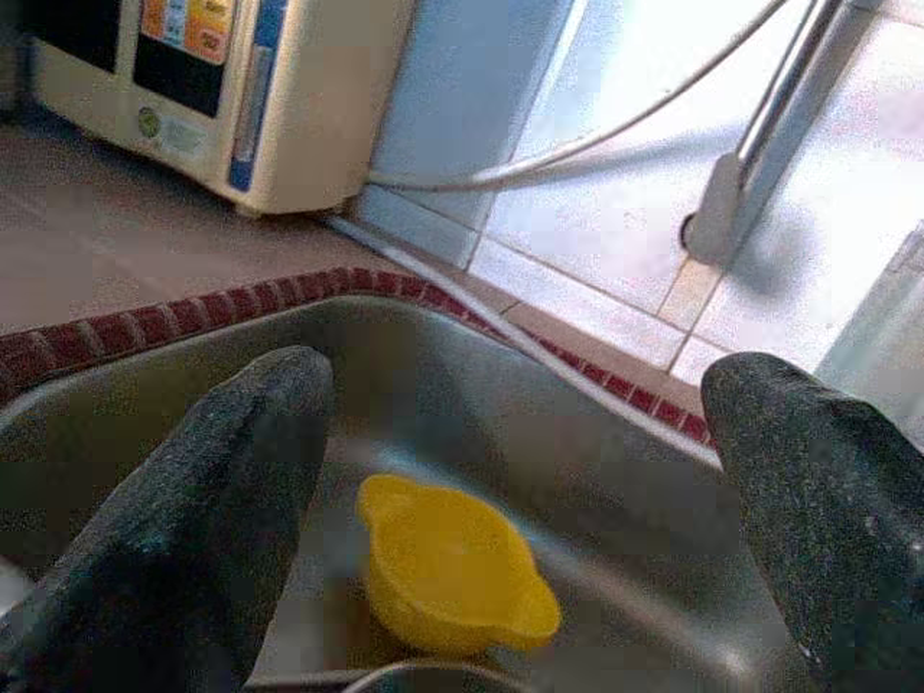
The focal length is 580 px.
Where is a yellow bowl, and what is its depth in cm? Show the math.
Location: (449, 571)
Opposite edges: (362, 570), (533, 559)
Apparent size = sqrt((533 - 362)^2 + (570 - 559)^2) = 171 px
Physical size: about 10.4 cm
Depth = focal length * physical size / apparent size = 580 * 10.4 / 171 = 35.3 cm
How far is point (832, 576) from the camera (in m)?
0.068
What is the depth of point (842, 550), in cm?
6.6
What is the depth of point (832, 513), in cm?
6.8
